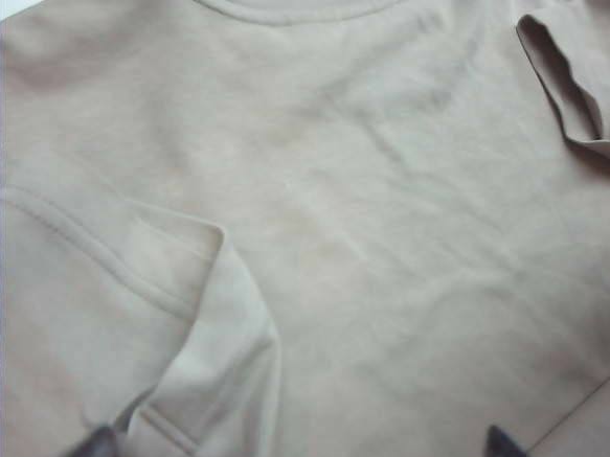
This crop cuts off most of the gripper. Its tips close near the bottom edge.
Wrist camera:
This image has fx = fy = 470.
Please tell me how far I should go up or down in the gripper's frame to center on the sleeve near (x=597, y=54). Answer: Up 4.3 cm
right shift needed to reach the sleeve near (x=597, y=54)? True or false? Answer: True
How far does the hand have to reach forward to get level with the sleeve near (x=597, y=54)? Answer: 25.3 cm
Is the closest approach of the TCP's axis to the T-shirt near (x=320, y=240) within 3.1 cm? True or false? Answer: True
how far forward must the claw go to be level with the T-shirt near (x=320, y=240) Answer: 11.5 cm
